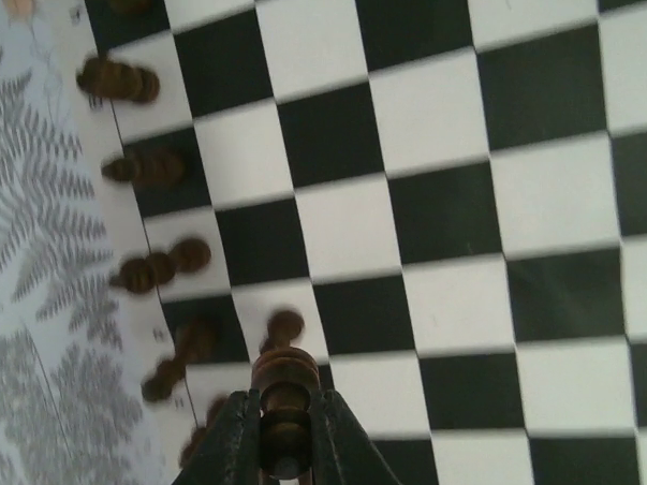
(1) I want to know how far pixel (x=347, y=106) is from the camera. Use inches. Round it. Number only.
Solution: 7
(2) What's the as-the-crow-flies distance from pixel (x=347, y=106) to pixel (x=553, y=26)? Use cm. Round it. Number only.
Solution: 7
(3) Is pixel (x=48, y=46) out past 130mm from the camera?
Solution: yep
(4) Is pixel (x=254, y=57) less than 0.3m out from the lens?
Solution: yep
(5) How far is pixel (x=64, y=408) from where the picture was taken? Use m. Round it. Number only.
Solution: 0.24
